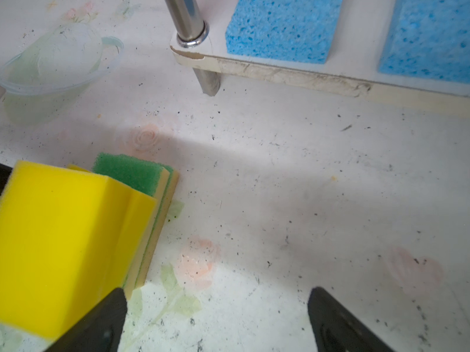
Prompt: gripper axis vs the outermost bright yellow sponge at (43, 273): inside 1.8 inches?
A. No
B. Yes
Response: A. No

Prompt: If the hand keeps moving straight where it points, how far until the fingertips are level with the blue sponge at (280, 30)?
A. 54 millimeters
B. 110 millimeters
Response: B. 110 millimeters

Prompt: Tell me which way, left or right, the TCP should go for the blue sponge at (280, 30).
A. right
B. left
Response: A. right

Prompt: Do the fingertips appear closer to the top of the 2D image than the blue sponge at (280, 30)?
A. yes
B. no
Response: B. no

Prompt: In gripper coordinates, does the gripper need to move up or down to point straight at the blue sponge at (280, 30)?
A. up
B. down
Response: A. up

